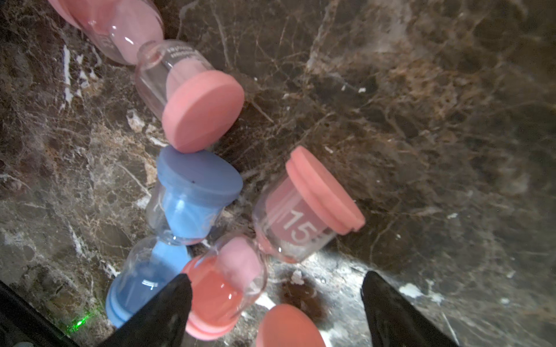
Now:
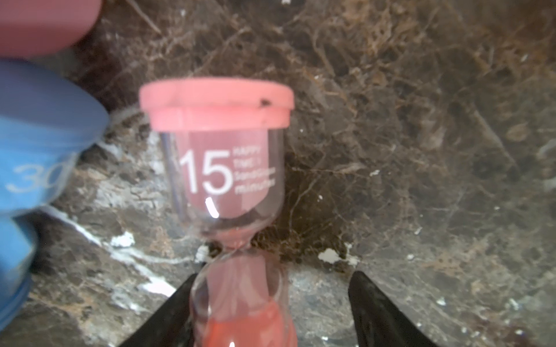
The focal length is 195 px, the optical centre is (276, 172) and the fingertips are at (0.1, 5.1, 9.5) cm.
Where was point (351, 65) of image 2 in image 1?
[421, 128]
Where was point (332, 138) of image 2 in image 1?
[406, 187]
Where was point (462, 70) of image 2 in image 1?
[541, 122]
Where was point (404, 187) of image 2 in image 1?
[487, 229]
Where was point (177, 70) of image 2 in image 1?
[283, 144]
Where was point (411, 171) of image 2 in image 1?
[493, 215]
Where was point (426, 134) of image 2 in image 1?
[506, 180]
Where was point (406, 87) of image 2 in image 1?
[477, 141]
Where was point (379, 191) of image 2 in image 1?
[459, 232]
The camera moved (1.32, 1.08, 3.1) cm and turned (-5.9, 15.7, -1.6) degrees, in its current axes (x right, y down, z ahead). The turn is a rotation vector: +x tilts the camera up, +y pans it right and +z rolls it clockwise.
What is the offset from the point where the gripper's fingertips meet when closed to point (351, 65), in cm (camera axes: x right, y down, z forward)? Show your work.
Same point in image 1: (421, 128)
Lens distortion: small
Corrected for the turn = (421, 128) rotated by (5.9, -15.7, 1.6) degrees = (354, 117)
Shift in y = 117 - 65 = 52 px
Pixels from centre = 117 - 172 = -55 px
Depth = (focal length * move down - pixels from centre * move ahead) / shift = (195 * 1.08 - (-55) * 3.1) / 52 = (210.6 - (-170.5)) / 52 = 381.1 / 52 = 7.3 cm
Right of the camera ≈ 2.8 cm
Down from the camera ≈ -3.8 cm
From the fingertips = (right, down, depth) - fingertips = (2.8, -3.8, 7.3) - (0.1, 5.1, 9.5) = (2.7, -8.9, -2.2) cm
Between the fingers? no
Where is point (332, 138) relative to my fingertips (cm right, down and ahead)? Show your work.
Same point in image 1: (406, 187)
Lens distortion: small, but non-square pixels can throw off triangulation
Depth ≈ 8.4 cm
Right of the camera ≈ 2.4 cm
Down from the camera ≈ -1.3 cm
From the fingertips = (right, down, depth) - fingertips = (2.4, -1.3, 8.4) - (0.1, 5.1, 9.5) = (2.3, -6.4, -1.1) cm
Between the fingers? no
